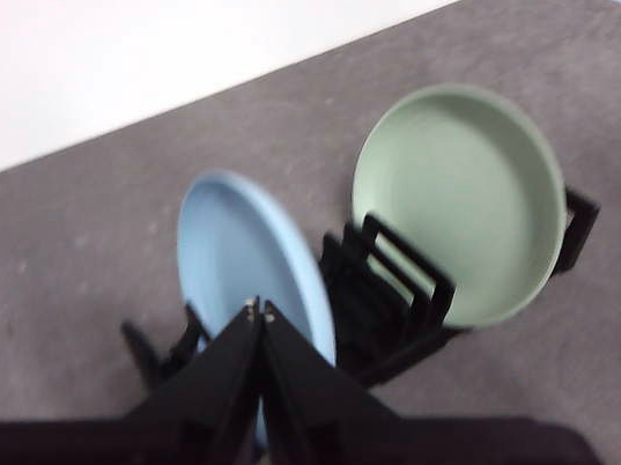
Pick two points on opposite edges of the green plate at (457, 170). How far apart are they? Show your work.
True span ≈ 19.2 cm
Edge pixels: (389, 110), (543, 284)
Span in the image = √((543 - 389)² + (284 - 110)²) = 232 px
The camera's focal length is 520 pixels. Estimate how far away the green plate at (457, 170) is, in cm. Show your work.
Distance from the camera = focal length · true span / span in the image = 520 · 19.2 / 232 = 43.0 cm
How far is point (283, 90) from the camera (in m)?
0.787
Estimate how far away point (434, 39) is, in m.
0.849
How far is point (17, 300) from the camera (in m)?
0.549
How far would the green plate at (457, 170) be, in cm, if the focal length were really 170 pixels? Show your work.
Distance from the camera = focal length · true span / span in the image = 170 · 19.2 / 232 = 14.1 cm
